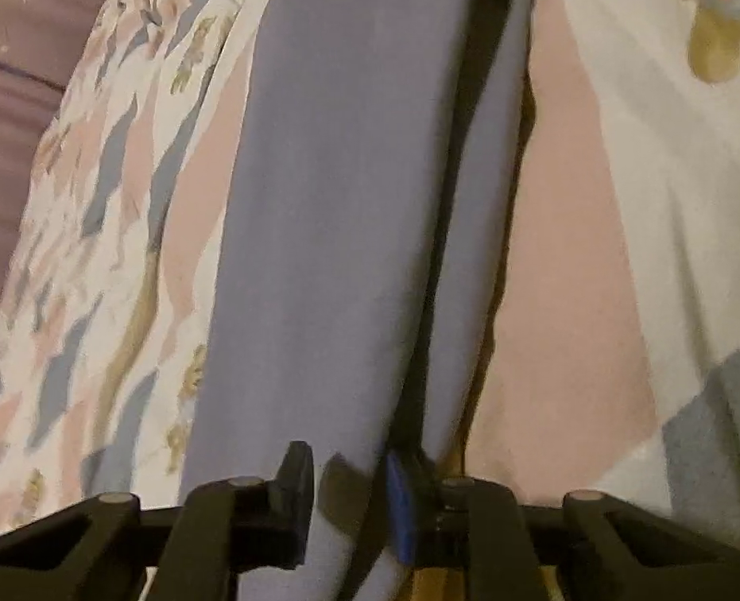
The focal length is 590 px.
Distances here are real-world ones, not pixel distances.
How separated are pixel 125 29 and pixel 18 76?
1154mm

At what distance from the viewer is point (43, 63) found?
5.434 feet

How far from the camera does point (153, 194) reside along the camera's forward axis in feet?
1.33

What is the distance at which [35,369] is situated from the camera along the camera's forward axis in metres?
0.60

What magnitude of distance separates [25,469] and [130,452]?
0.31 metres

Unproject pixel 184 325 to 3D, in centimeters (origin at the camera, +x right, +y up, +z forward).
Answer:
(-9.2, -1.2, 28.4)

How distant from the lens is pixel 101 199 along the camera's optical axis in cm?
57.7

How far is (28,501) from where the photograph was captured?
463 millimetres

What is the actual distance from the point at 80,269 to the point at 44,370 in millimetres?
115

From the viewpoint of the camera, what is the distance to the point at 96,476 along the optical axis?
324 mm

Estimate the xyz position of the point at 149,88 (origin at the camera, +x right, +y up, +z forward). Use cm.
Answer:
(-21.4, 20.8, 52.6)

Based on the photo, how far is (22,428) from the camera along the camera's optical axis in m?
0.56

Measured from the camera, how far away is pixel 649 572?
6.5 centimetres

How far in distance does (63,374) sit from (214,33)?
0.33 m

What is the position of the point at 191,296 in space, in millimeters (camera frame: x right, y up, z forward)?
(-88, 2, 286)

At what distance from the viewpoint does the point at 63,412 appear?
17.63 inches

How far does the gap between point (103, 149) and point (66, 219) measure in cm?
14.6

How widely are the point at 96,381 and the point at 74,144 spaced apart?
0.66 metres
